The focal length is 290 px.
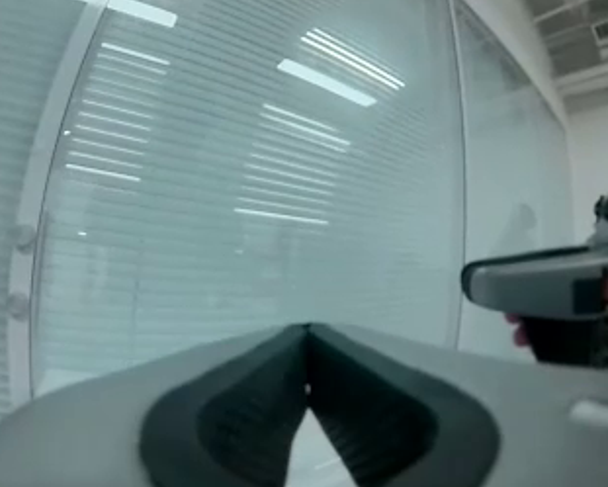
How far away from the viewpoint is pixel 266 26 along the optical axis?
557 millimetres

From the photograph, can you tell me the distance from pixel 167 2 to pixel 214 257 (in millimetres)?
521

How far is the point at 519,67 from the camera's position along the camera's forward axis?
1555mm

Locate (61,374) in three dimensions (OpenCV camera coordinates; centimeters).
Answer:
(-37.9, 22.9, 38.6)

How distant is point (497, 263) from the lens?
16.3 centimetres

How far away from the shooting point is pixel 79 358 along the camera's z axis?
0.408 m

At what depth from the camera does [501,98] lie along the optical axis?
1.323 meters

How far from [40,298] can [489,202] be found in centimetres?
149.2

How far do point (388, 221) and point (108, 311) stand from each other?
67.8 centimetres

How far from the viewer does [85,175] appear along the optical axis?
395 millimetres

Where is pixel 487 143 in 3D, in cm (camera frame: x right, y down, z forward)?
(85.1, -42.5, 118.4)

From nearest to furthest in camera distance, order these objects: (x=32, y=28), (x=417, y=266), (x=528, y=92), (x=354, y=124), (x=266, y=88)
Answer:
(x=32, y=28), (x=266, y=88), (x=354, y=124), (x=417, y=266), (x=528, y=92)

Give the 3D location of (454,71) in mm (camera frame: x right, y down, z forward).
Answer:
(642, -688, 1020)

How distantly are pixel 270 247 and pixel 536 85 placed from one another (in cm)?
253.0

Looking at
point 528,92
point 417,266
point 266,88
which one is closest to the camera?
point 266,88

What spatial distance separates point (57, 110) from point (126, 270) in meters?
0.288

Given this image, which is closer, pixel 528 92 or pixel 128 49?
pixel 128 49

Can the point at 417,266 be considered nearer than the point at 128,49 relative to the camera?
No

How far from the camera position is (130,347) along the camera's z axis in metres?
0.456

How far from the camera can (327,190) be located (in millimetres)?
673

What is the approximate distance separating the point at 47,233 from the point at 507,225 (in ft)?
5.500

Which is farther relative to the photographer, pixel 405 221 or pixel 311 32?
pixel 405 221

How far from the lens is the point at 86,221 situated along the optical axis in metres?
0.404
